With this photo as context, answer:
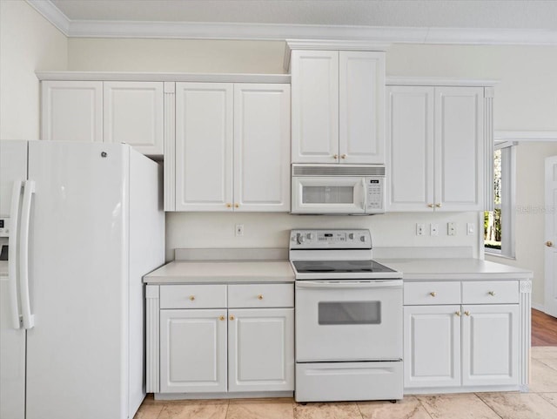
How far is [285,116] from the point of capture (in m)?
2.53

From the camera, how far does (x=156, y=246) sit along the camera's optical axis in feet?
8.24

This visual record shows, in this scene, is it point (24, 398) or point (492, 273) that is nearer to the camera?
point (24, 398)

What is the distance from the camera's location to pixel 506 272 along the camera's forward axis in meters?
2.28

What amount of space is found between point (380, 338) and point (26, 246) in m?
2.09

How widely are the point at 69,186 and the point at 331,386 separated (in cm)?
194

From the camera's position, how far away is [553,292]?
3.86 m

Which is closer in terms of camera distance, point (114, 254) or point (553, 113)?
point (114, 254)

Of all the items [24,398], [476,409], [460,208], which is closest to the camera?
[24,398]

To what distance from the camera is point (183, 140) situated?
2506 millimetres

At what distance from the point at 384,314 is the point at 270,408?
93cm

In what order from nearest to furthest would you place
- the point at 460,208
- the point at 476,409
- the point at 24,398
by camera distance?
the point at 24,398 → the point at 476,409 → the point at 460,208

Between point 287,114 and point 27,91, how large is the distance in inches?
70.6

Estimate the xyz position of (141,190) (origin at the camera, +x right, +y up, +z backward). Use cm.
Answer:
(-86, 12, -216)

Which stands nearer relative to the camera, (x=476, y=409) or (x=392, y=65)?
(x=476, y=409)

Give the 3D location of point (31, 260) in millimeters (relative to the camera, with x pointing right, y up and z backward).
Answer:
(-1290, -268, -1804)

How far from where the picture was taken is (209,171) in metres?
2.51

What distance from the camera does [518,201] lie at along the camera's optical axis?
13.9 feet

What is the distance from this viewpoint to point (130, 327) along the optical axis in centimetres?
199

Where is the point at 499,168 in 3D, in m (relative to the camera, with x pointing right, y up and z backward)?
(2.78, 0.52, -4.35)

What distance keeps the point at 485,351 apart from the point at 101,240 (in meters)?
2.47

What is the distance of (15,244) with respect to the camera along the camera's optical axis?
5.71ft

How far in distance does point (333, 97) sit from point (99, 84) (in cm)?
168
